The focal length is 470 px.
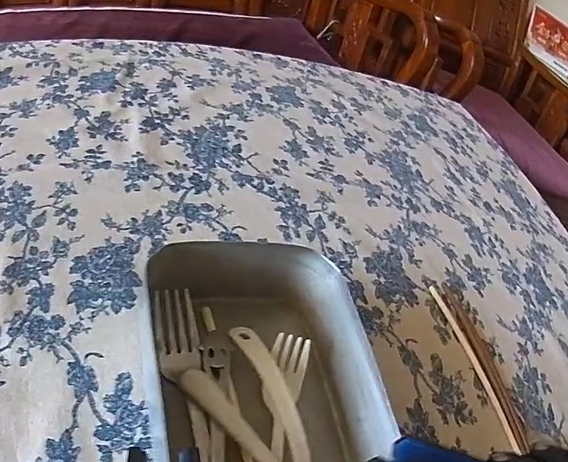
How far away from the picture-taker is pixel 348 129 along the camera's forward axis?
585 millimetres

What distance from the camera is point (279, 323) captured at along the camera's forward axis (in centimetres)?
31.3

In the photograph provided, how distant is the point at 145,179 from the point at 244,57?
36.7cm

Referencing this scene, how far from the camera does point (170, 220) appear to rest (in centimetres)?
36.1

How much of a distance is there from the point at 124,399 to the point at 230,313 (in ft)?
0.304

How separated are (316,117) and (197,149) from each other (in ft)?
0.637

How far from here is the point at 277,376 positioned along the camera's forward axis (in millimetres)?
255

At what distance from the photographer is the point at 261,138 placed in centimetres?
49.9

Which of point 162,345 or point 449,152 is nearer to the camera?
point 162,345

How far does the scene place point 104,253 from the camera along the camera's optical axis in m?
0.315

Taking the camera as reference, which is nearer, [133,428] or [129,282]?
[133,428]

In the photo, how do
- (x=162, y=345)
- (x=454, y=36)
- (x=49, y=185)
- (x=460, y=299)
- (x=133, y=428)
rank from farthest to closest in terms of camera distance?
1. (x=454, y=36)
2. (x=460, y=299)
3. (x=49, y=185)
4. (x=162, y=345)
5. (x=133, y=428)

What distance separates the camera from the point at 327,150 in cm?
52.2

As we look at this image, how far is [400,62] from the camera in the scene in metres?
0.971

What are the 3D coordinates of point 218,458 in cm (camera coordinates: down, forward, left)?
(11.8, 22.2, 3.1)

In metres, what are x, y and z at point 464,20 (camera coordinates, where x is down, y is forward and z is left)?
(-0.756, 1.446, -0.661)

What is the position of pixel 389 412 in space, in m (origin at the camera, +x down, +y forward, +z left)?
(0.091, 0.232, -0.059)

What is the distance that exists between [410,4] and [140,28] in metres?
0.588

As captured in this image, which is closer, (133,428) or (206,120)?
(133,428)

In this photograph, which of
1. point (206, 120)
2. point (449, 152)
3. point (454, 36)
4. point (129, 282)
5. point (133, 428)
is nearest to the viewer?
point (133, 428)

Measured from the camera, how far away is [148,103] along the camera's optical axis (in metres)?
0.492

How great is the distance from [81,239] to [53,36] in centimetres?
77.7

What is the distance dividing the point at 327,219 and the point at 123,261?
18.9 cm
